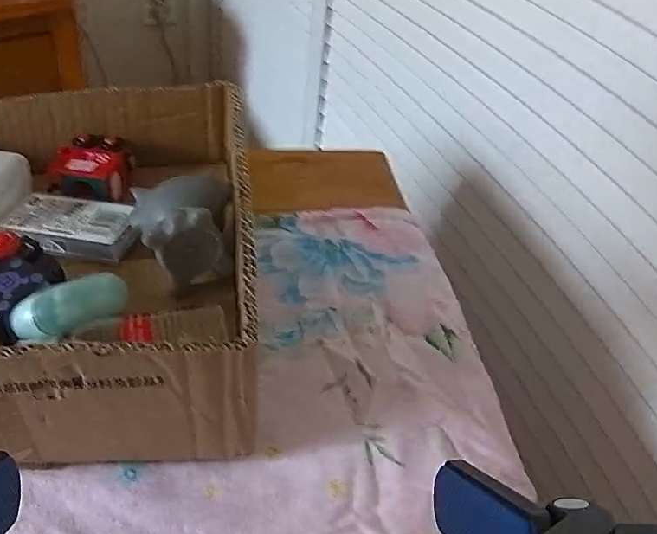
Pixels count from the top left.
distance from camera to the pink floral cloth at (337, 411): 12.1 in.
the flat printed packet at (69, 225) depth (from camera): 14.2 in.
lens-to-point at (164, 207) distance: 12.2 in.
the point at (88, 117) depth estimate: 16.3 in.
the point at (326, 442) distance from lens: 11.6 in.
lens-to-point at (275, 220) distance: 16.6 in.
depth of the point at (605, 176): 15.5 in.
